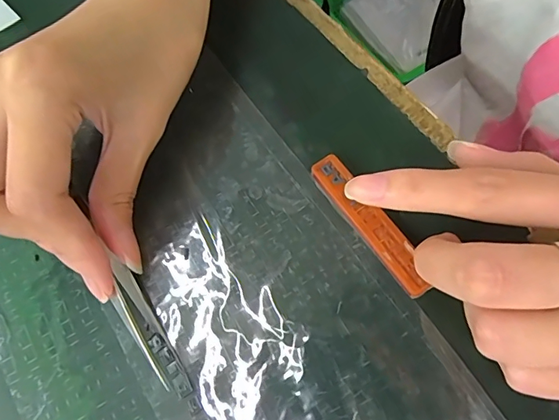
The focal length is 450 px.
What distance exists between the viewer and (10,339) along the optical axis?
18.0cm

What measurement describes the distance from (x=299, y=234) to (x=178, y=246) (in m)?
0.051

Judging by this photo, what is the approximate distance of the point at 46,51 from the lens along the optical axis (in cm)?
14.4

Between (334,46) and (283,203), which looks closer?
(283,203)

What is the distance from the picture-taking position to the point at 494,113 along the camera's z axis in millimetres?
319

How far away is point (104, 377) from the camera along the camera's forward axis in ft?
0.560

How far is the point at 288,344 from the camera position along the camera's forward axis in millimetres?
168

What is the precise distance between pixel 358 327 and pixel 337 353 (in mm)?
12

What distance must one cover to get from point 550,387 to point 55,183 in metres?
0.167

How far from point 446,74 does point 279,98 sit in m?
0.266

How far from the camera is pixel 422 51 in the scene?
85.9cm

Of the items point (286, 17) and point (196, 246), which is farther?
point (286, 17)

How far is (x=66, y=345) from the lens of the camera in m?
0.177

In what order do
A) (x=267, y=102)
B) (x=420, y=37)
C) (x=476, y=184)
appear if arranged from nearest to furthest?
(x=476, y=184) → (x=267, y=102) → (x=420, y=37)

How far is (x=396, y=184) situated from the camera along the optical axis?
0.516 ft

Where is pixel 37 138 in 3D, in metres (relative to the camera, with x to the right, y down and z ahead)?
(-0.076, -0.022, 0.143)

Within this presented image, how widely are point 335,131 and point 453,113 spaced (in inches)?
8.68

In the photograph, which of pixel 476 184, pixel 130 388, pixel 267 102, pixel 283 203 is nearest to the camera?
pixel 476 184

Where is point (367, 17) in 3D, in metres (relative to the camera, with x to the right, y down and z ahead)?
(0.178, -0.391, 0.923)

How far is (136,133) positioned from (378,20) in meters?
0.861

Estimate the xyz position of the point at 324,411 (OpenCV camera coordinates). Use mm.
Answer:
(16, 70, 158)

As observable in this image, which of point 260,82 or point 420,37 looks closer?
point 260,82

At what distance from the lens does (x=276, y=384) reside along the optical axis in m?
0.164
